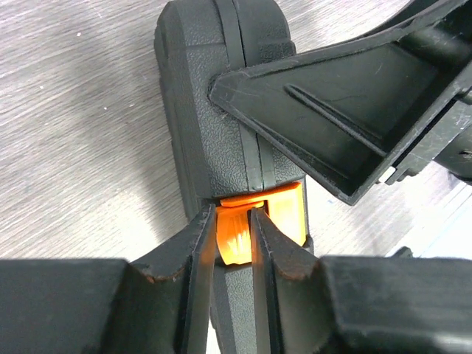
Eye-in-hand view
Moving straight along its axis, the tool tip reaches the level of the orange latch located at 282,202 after 0.8 cm.
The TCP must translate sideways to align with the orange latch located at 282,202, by 2.7 cm right.
